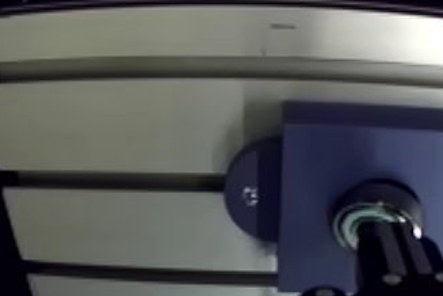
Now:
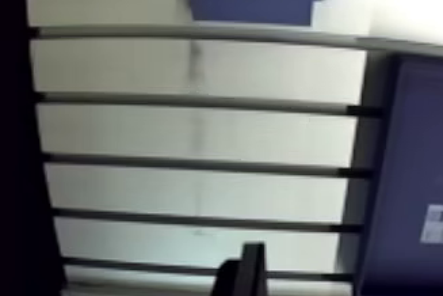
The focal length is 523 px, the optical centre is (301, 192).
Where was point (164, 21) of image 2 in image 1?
[227, 264]
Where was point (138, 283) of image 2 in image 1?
out of view
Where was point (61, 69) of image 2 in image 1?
out of view
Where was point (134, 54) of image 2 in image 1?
out of view
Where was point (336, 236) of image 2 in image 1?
out of view
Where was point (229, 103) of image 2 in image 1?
out of view
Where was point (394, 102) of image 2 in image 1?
out of view
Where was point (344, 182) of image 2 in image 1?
out of view
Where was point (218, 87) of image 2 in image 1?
out of view
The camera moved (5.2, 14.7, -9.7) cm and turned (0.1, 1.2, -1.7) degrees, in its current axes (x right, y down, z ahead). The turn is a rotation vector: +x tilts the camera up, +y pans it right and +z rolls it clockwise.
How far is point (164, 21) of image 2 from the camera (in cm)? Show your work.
Same point in image 1: (227, 264)
Lens distortion: too large to triangulate
Estimated depth ≈ 32.8 cm
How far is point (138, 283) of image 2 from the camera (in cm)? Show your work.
Same point in image 1: out of view, so can't triangulate
Estimated depth ≈ 43.7 cm
